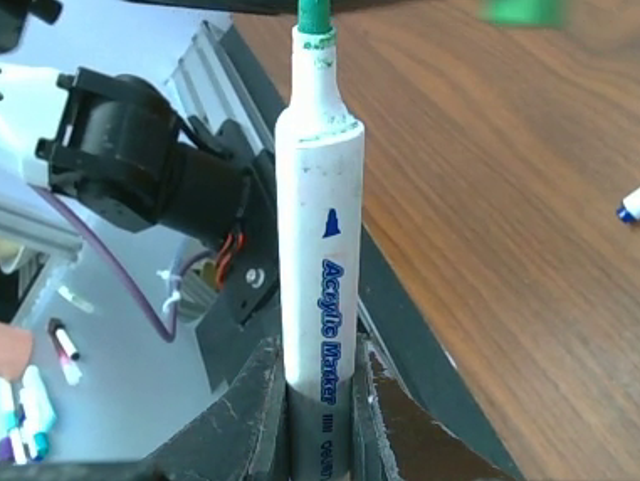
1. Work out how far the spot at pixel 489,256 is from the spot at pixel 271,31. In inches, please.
14.3 in.
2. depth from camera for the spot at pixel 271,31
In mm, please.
599 mm.
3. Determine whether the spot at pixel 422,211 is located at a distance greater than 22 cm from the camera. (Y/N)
Y.
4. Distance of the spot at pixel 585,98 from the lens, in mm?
307 mm.
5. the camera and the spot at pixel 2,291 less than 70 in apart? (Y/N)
Y.
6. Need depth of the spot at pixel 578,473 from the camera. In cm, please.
24.9 cm.
